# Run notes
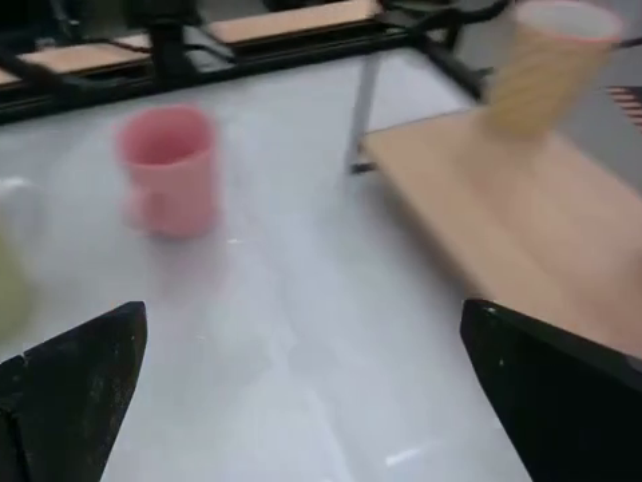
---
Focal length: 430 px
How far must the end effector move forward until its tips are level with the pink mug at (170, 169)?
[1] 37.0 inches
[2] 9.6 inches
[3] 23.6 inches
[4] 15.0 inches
2
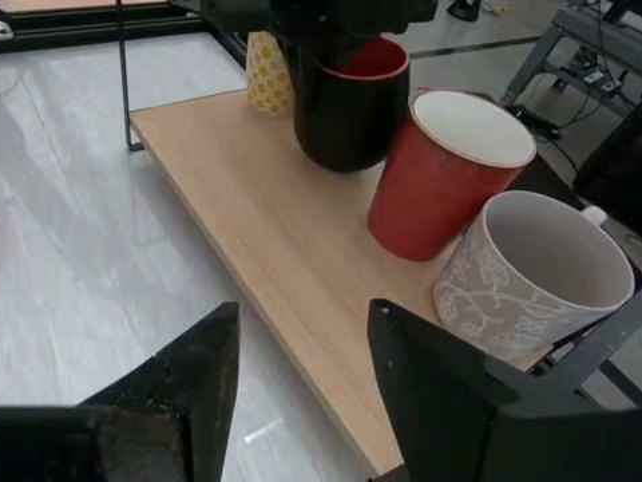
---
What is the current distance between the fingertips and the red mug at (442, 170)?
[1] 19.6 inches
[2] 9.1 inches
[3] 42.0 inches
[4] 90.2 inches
2
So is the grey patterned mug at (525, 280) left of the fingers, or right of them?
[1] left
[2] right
2
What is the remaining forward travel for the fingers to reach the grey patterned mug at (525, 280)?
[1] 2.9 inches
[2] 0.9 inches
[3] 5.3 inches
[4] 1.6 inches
3
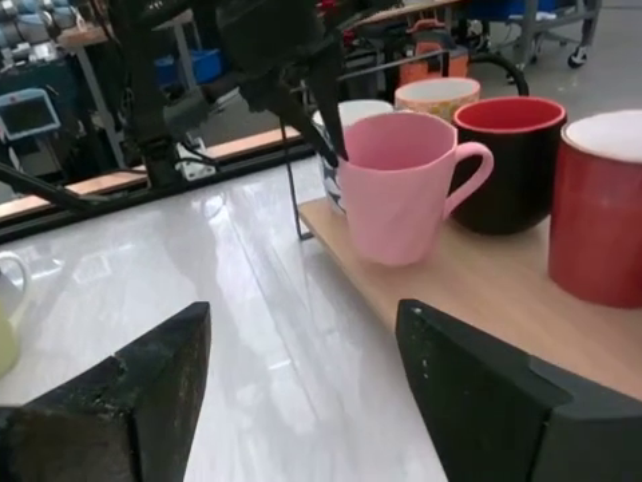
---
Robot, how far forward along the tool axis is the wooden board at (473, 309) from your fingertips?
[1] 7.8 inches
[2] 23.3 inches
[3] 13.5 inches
1
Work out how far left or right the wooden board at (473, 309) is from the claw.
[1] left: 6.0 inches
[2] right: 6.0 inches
2
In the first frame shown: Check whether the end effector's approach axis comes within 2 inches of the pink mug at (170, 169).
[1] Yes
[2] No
2
